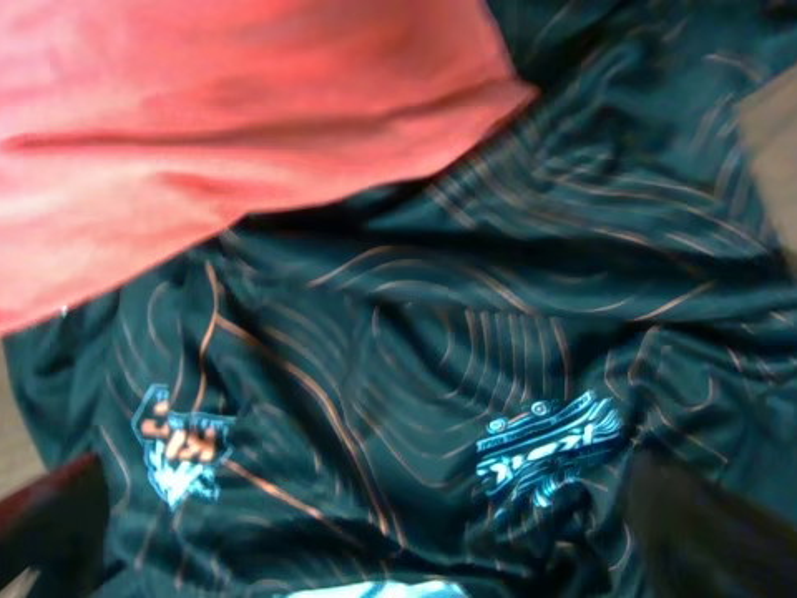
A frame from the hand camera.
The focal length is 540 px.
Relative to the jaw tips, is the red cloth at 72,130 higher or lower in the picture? Higher.
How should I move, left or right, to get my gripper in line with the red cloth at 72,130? Left.
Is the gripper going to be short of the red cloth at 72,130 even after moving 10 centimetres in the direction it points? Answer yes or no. Yes.
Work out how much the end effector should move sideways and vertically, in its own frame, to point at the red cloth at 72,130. Left 14.4 centimetres; up 3.6 centimetres.
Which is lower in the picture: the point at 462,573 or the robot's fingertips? The point at 462,573.
